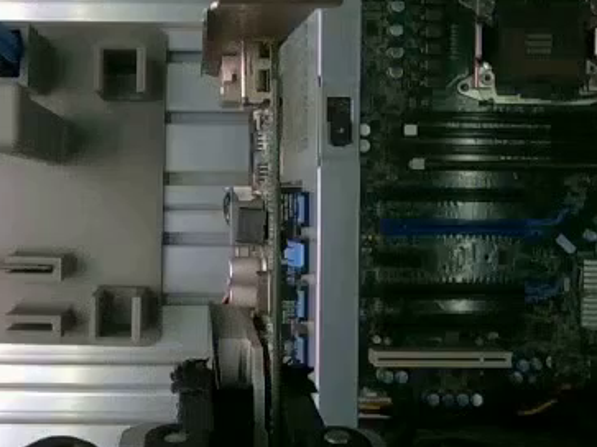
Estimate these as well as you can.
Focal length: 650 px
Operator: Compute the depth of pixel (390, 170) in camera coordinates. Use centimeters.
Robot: about 39.1 centimeters
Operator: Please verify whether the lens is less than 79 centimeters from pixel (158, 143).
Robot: yes
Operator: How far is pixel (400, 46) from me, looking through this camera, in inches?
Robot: about 15.2 inches
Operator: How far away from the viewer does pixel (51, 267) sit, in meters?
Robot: about 0.377 meters
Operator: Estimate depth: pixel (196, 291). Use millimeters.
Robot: about 396 millimeters
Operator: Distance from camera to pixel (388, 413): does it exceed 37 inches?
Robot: no
